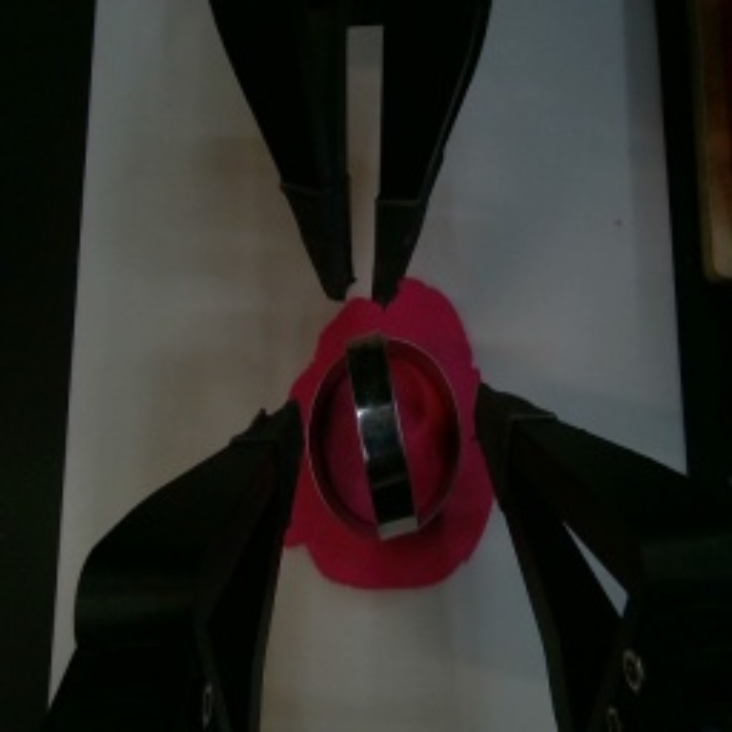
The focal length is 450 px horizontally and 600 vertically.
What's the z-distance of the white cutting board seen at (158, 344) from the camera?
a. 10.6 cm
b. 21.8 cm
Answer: b
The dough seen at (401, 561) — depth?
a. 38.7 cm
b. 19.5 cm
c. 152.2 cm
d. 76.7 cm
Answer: b
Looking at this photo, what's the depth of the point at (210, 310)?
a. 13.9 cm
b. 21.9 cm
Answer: b
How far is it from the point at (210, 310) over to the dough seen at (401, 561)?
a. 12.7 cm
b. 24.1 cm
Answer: a
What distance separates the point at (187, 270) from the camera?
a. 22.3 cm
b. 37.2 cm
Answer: a
